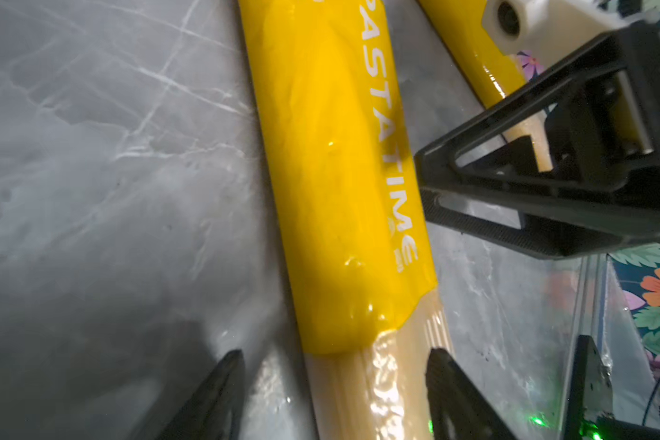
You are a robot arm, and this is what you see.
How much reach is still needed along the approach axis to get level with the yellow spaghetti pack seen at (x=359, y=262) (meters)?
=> 0.030
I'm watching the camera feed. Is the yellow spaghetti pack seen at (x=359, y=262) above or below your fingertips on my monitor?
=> above
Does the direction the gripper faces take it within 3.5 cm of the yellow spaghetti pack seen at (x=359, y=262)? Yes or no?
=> yes
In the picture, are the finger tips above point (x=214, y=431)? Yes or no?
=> yes
